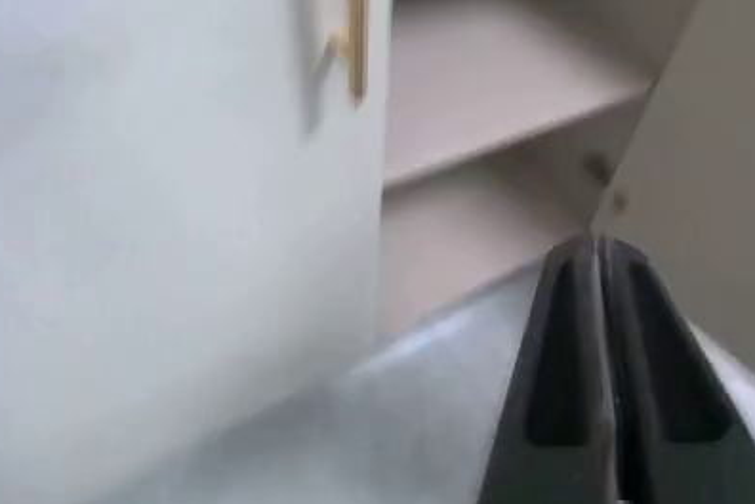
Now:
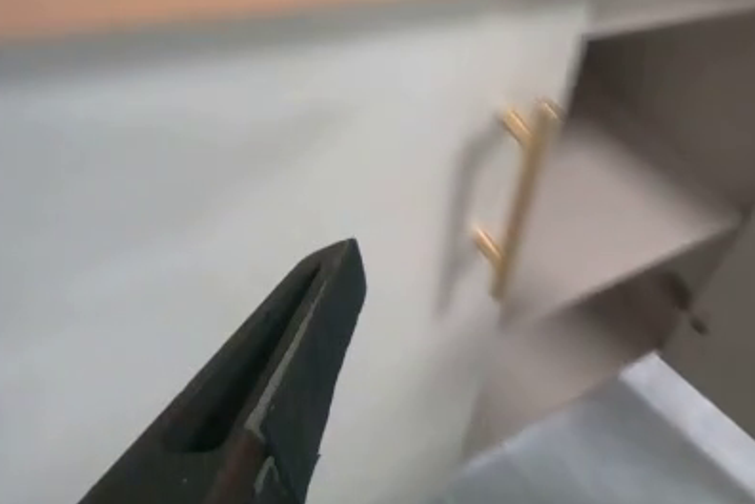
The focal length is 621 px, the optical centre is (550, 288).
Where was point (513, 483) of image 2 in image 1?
[438, 358]
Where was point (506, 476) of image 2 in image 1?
[431, 351]
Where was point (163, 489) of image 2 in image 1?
on the gripper
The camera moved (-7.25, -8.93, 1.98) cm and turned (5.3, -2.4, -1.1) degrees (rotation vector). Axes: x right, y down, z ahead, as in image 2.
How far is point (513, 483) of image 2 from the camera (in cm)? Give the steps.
Match in image 1: (438, 358)
Lens distortion: small
Corrected for the turn = (438, 358) rotated by (-5.3, 2.4, 1.1) degrees = (461, 414)
Shift in y = 414 - 483 = -69 px
Pixels from centre = 414 - 288 = 126 px
Depth = (focal length * move down - pixels from centre * move ahead) / shift = (621 * (-8.93) - 126 * 1.98) / (-69) = (-5545.53 - 249.48) / (-69) = -5795.01 / (-69) = 84.0 cm
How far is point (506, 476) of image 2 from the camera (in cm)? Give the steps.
Match in image 1: (431, 351)
Lens distortion: small
Corrected for the turn = (431, 351) rotated by (-5.3, 2.4, 1.1) degrees = (455, 407)
Shift in y = 407 - 476 = -69 px
Pixels from centre = 407 - 288 = 119 px
Depth = (focal length * move down - pixels from centre * move ahead) / shift = (621 * (-8.93) - 119 * 1.98) / (-69) = (-5545.53 - 235.62) / (-69) = -5781.15 / (-69) = 83.8 cm
